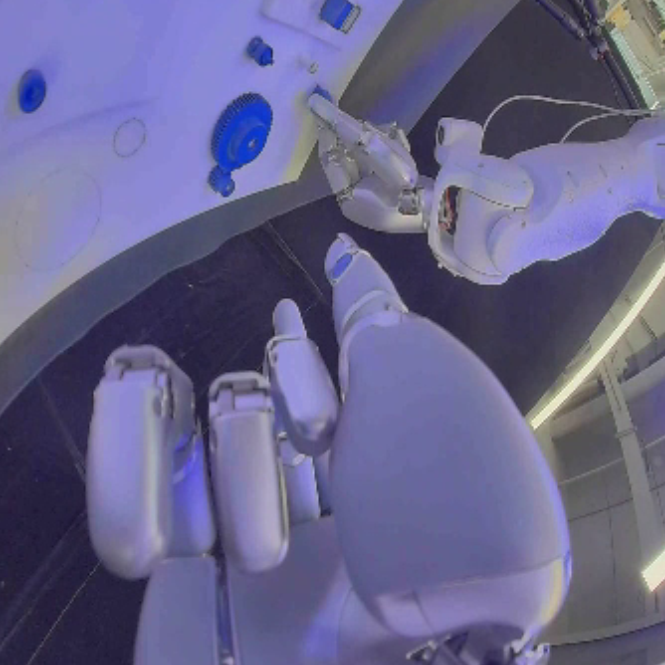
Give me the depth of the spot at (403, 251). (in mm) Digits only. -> 969
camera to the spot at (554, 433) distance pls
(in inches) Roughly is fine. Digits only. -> 75
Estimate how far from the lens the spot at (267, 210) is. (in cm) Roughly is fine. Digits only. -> 38
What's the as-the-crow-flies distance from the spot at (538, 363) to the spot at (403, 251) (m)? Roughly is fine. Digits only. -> 0.70
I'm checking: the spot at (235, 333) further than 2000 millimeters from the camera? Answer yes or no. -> No
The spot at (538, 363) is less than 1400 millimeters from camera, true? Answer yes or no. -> Yes
